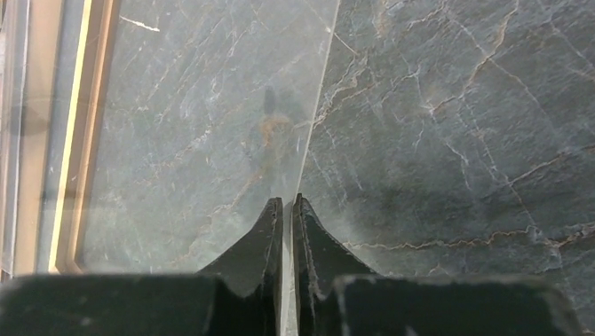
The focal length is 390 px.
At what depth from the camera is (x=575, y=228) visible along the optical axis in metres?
0.111

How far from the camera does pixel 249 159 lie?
0.661ft

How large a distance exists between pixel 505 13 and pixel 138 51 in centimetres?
24.8

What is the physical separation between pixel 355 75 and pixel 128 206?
212 mm

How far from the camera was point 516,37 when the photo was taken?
12.1 cm

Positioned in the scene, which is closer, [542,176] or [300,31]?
[542,176]

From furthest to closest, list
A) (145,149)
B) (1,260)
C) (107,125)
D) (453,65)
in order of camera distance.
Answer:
(1,260), (107,125), (145,149), (453,65)

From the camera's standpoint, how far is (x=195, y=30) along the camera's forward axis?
23.5cm

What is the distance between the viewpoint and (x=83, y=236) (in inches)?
13.55

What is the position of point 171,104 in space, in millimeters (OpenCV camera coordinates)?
(-83, -42, 252)

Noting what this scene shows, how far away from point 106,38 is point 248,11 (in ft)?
0.552

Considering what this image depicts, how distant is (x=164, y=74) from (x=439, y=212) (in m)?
0.202

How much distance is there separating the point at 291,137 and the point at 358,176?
0.041m

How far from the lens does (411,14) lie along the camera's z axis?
14.4 centimetres

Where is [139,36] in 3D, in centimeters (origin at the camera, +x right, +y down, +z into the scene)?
(-11.8, -9.8, 28.3)

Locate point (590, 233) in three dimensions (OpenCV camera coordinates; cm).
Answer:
(8.3, 1.9, 10.9)

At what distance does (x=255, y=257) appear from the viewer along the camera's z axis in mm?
87

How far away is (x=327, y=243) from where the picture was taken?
96mm

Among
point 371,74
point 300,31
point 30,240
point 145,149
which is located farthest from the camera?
point 30,240

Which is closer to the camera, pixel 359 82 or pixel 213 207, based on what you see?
pixel 359 82

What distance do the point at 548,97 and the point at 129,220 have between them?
27.3 centimetres

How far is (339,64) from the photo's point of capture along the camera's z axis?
16.5 cm

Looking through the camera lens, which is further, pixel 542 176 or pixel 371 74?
pixel 371 74
